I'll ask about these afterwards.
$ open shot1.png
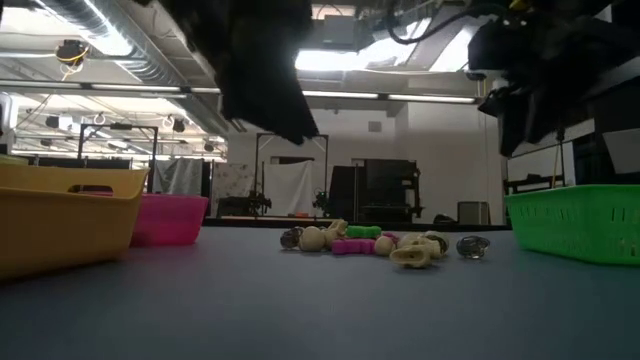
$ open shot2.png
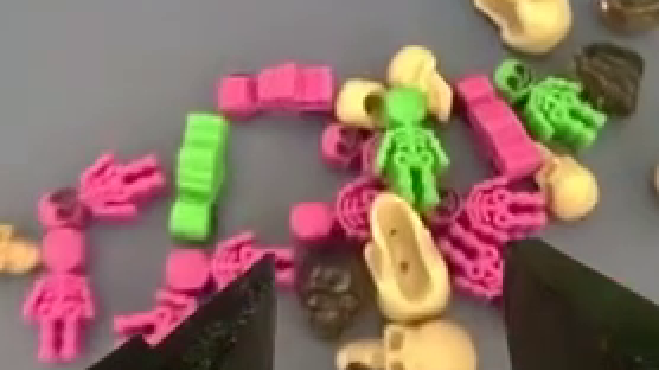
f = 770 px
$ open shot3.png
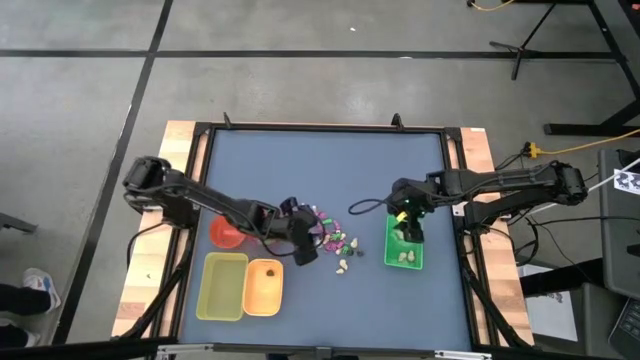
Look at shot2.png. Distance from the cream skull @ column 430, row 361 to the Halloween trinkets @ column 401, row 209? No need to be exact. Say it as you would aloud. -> Thirty-eight millimetres.
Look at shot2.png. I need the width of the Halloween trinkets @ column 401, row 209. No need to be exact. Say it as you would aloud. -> Eighteen millimetres.
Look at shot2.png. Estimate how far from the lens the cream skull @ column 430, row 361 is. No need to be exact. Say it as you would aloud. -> One hundred eighty-nine millimetres.
